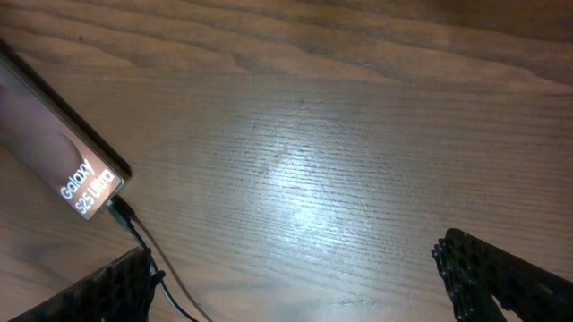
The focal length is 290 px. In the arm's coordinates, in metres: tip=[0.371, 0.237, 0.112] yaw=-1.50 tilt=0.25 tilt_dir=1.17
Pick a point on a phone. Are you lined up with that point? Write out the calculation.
Phone: pixel (47, 134)
Where the gripper would land: (323, 157)
Offset right in the image ≈ -0.232 m
Offset up in the image ≈ 0.007 m
Image right, in the arm's axes = (cos(yaw), sin(yaw)) = (cos(-1.50), sin(-1.50)) = (0.071, -0.997)
Image up, in the arm's axes = (-sin(yaw), cos(yaw)) = (0.997, 0.071)
Move = offset right × image right + offset up × image up = -0.232 × (0.071, -0.997) + 0.007 × (0.997, 0.071) = (-0.009, 0.232) m
New position = tip + move = (0.371, 0.237) + (-0.009, 0.232) = (0.362, 0.469) m
Distance to move = √((-0.009)² + 0.232²) = 0.232 m
Lined up (within 0.02 m)? 0.232 ≥ 0.02, so no
